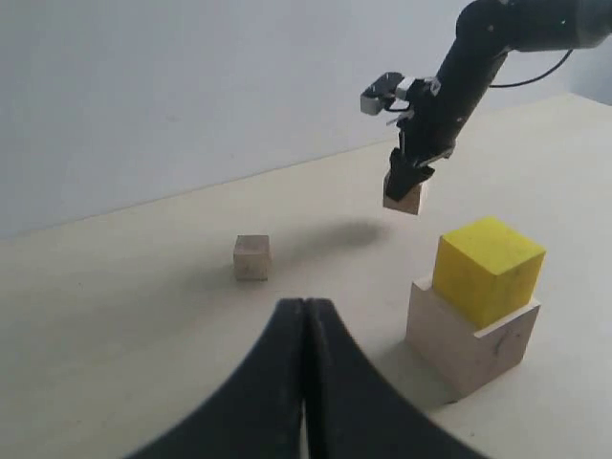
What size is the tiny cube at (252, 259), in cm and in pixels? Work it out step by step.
True span ≈ 5.3 cm
Endpoints: (252, 235), (252, 279)
Span in the image = 279 - 235 = 44 px
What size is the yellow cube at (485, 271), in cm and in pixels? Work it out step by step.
True span ≈ 8.9 cm
Endpoints: (439, 243), (529, 298)
Span in the image = √((529 - 439)² + (298 - 243)²) = 105 px
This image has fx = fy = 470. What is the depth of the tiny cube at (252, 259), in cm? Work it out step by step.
Depth = focal length · true span / span in the image = 470 · 5.3 / 44 = 56.6 cm
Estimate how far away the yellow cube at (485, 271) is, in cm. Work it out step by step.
Depth = focal length · true span / span in the image = 470 · 8.9 / 105 = 39.8 cm
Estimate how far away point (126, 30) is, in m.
0.596
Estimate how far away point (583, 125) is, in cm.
91.0
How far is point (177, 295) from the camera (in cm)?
55.3
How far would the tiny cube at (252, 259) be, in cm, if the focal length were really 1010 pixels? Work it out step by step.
Depth = focal length · true span / span in the image = 1010 · 5.3 / 44 = 121.7 cm
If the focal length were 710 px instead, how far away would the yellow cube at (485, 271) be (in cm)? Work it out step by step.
Depth = focal length · true span / span in the image = 710 · 8.9 / 105 = 60.2 cm
